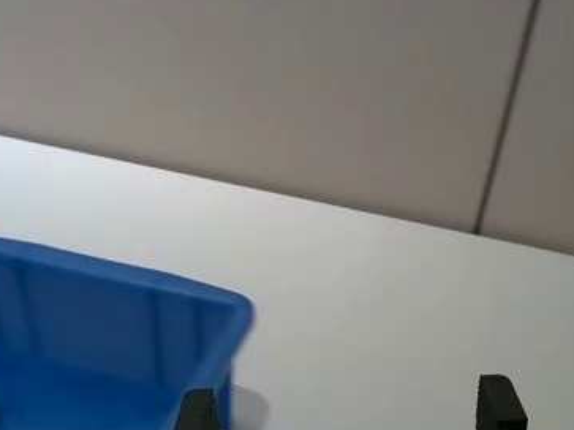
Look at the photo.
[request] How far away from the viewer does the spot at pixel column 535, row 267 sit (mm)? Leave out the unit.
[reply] 474
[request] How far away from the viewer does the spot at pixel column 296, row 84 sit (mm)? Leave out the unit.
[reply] 510
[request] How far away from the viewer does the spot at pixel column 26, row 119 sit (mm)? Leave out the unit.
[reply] 603
